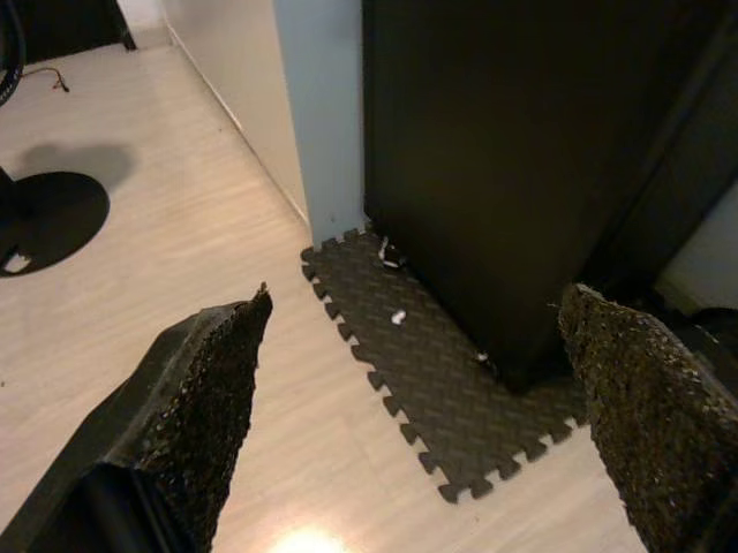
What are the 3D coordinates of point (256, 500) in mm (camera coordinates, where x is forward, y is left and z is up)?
(709, 171, -349)

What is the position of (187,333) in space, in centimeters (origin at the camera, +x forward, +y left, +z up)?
(8.0, 3.1, -1.1)

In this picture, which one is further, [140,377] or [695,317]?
[695,317]

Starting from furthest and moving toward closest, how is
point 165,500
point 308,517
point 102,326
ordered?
point 102,326, point 308,517, point 165,500

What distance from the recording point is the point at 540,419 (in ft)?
2.467

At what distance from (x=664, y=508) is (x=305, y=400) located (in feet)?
2.512

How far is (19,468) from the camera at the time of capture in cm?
74.3

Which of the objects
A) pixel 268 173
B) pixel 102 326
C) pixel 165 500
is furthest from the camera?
pixel 268 173

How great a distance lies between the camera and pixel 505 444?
0.729 m

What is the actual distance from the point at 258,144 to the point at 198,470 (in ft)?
3.316

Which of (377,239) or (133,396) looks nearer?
(133,396)

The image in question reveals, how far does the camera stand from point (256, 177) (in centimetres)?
111.4

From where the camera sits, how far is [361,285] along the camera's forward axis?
2.995ft

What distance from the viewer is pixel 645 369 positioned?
7.6 centimetres

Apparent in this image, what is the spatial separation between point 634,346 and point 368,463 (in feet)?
2.353

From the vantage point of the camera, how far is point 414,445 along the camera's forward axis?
2.454 ft

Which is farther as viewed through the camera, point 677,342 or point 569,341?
point 569,341

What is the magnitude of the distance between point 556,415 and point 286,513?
448 mm

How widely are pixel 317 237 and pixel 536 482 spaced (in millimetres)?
586

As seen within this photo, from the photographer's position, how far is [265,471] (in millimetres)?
733

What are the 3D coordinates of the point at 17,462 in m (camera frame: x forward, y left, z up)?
(0.748, 0.559, -0.306)

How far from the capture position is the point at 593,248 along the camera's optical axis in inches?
18.59

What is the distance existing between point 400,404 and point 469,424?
11.5cm
